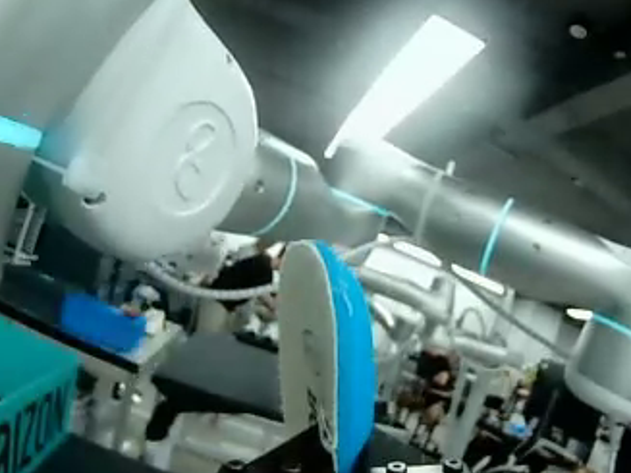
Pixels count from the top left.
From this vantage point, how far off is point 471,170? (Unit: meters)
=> ~3.62 m
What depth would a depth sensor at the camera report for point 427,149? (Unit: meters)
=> ~3.59 m
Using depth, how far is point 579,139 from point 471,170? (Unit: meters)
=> ~1.18 m
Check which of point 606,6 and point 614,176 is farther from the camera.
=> point 614,176
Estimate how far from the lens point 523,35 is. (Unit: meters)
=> ~1.93 m
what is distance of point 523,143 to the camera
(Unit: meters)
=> ~2.69 m
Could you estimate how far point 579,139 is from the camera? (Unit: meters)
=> ~2.57 m
